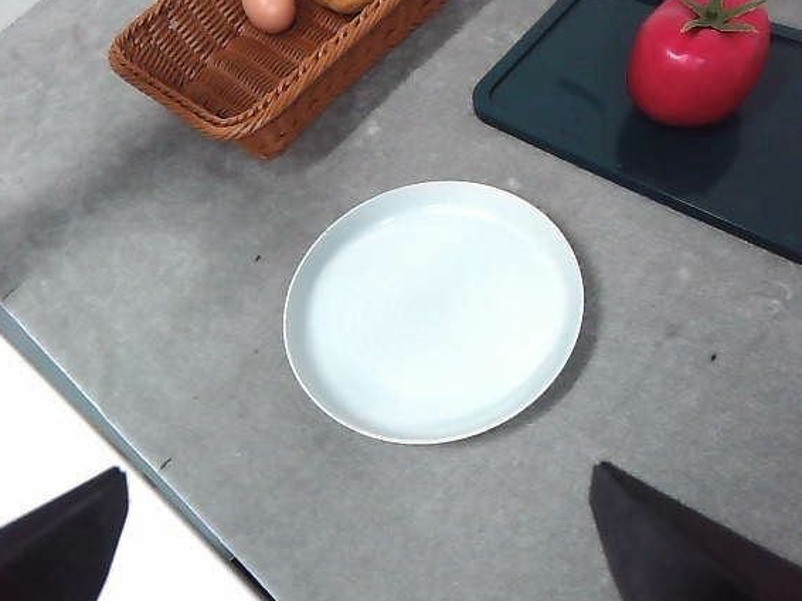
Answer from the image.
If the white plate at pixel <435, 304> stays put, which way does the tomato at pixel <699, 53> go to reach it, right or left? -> Left.
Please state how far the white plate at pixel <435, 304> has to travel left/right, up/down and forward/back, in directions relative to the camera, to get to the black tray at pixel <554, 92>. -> Right 9.2 centimetres / up 15.4 centimetres / forward 5.3 centimetres.
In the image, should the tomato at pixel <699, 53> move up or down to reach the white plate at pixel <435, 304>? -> Down.
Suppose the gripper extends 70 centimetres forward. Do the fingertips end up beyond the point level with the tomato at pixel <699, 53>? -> Yes.
